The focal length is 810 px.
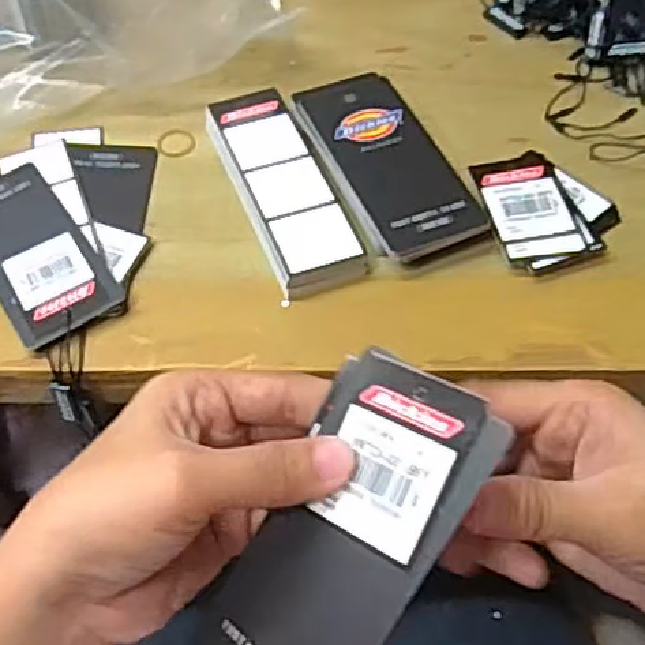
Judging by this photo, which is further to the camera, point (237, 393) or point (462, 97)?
point (462, 97)

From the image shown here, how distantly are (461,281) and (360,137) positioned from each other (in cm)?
9.0

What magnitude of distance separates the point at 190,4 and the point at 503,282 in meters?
0.247

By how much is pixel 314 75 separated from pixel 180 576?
0.303 meters

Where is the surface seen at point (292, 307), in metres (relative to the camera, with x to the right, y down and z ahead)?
(-0.015, -0.006, 0.368)

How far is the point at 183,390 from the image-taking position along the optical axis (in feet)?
0.788

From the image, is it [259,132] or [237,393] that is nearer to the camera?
[237,393]

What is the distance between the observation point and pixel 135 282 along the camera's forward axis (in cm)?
37.0

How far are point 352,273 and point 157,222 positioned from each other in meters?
0.099

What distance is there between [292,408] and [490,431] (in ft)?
0.195

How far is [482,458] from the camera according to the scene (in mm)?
216

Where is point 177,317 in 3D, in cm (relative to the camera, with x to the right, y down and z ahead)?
(-6.6, -0.2, 36.4)

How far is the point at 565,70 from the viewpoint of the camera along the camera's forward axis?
47.0cm

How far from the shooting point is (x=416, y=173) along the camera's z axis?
39.8cm

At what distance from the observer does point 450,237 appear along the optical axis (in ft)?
1.246

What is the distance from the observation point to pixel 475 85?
463 millimetres

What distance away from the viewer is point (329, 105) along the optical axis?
419 millimetres

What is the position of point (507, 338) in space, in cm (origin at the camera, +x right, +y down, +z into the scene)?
(7.9, 0.8, 36.5)

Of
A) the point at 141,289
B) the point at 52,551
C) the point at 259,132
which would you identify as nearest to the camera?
the point at 52,551

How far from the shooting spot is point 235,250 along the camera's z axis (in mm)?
386

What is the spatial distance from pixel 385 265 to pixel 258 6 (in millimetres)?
197

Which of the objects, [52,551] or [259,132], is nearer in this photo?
[52,551]

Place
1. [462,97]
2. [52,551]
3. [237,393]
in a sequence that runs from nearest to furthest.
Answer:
[52,551] < [237,393] < [462,97]
